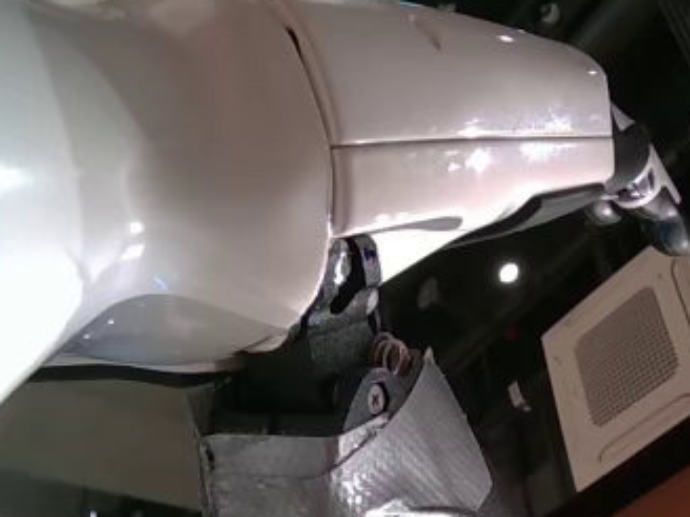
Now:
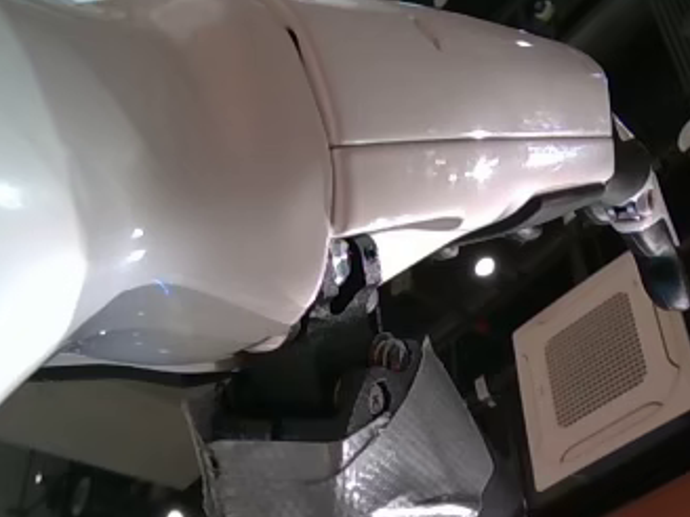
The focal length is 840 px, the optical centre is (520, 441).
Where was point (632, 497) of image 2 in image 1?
[654, 486]
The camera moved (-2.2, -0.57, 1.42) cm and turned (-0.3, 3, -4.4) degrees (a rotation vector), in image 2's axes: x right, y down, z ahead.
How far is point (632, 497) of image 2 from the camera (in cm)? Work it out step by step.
Match in image 1: (654, 486)
Lens distortion: small
Corrected for the turn = (654, 486) rotated by (0.3, -3, 4.4) degrees = (606, 490)
Shift in x = 606 - 632 = -26 px
Pixels from centre = 606 - 520 = 86 px
Depth = (focal length * move right - pixels from centre * move ahead) / shift = (840 * (-2.2) - 86 * 1.42) / (-26) = (-1848 - 122.12) / (-26) = -1970.12 / (-26) = 75.8 cm
